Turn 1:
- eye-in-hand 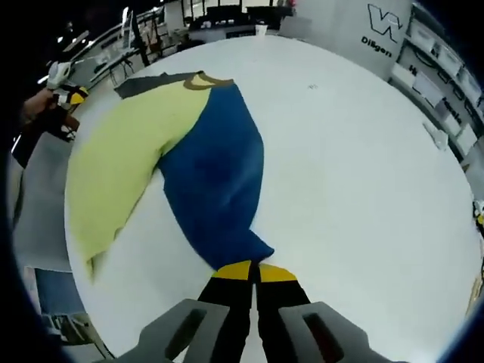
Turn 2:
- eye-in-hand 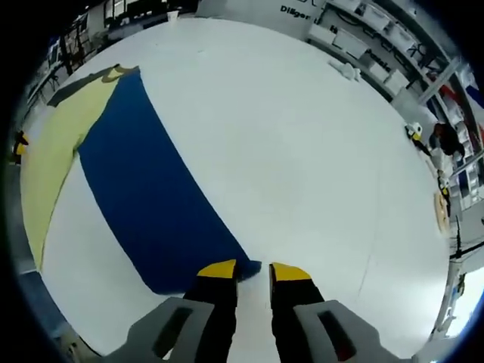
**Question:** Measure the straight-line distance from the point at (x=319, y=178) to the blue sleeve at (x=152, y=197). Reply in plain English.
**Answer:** Between the point at (x=319, y=178) and the blue sleeve at (x=152, y=197), the distance is 20.1 cm.

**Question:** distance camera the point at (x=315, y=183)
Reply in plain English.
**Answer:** Measured from the camera, the point at (x=315, y=183) is 19.3 cm away.

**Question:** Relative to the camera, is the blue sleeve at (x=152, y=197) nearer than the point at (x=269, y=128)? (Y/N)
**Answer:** Y

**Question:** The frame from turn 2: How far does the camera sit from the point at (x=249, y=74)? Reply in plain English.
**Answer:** The distance between the camera and the point at (x=249, y=74) comes out to 25.8 cm.

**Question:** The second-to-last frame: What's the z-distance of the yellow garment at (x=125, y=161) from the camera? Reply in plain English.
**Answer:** The camera is separated from the yellow garment at (x=125, y=161) by 19.1 cm.

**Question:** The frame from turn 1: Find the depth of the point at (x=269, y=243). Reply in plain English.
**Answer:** The scene depth at the point at (x=269, y=243) is 14.7 cm.

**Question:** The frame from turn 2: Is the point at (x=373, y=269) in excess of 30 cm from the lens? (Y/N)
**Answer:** N

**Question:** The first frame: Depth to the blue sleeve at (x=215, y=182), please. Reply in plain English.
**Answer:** The camera is separated from the blue sleeve at (x=215, y=182) by 16.1 cm.

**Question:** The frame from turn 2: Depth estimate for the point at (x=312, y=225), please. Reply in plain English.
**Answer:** The depth of the point at (x=312, y=225) is 17.1 cm.

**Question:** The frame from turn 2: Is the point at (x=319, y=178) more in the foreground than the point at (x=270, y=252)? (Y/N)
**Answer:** N

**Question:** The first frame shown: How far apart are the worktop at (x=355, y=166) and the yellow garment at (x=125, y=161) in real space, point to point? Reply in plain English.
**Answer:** The Euclidean distance from the worktop at (x=355, y=166) to the yellow garment at (x=125, y=161) measures 34.2 cm.

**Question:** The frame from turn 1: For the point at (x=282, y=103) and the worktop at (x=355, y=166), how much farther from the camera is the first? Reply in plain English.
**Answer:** Relative to the camera, the point at (x=282, y=103) is deeper than the worktop at (x=355, y=166) by 6.0 cm.

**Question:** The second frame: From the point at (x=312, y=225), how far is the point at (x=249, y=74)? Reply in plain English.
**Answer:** From the point at (x=312, y=225) to the point at (x=249, y=74) it is 29.2 cm.

